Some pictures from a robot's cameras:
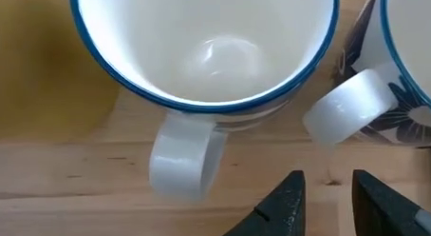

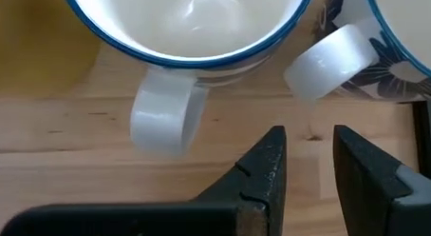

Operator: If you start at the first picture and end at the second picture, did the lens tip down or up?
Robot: down
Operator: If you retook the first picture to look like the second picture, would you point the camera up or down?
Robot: down
